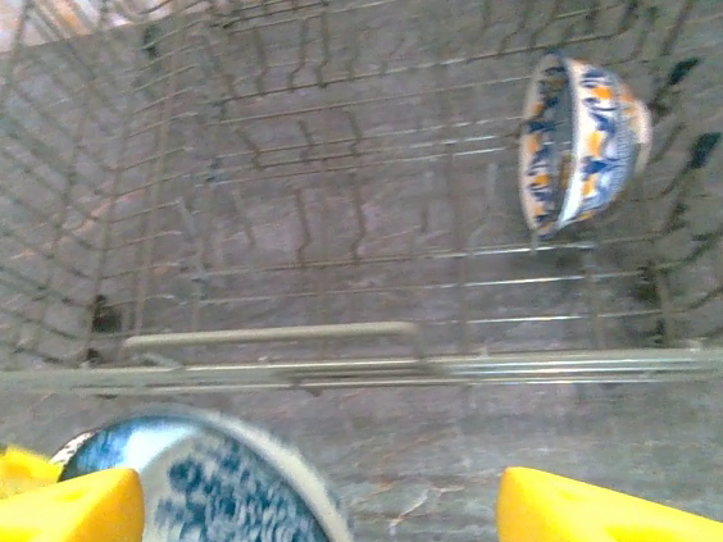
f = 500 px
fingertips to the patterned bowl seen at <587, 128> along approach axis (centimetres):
22.8
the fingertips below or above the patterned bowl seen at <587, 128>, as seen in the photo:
below
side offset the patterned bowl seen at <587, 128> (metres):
0.153 right
